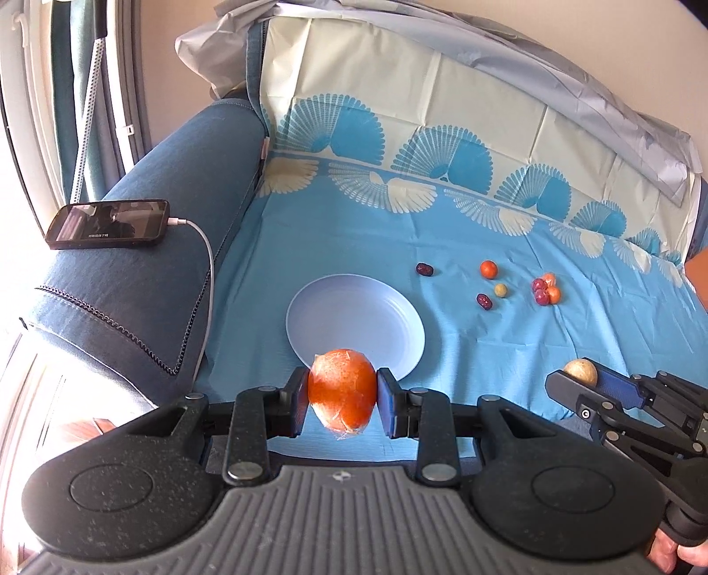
Q: depth of the empty plate at (354, 319)
Options: 19.0 inches | 29.9 inches
A: 19.0 inches
Q: how far away is the spot at pixel (242, 352) from the camera in this shot
Options: 48.0 inches | 27.7 inches | 16.0 inches
A: 16.0 inches
Q: Is the spot at pixel (198, 362) in front of the wrapped orange at (342, 400), as seen from the camera?
Options: No | Yes
A: No
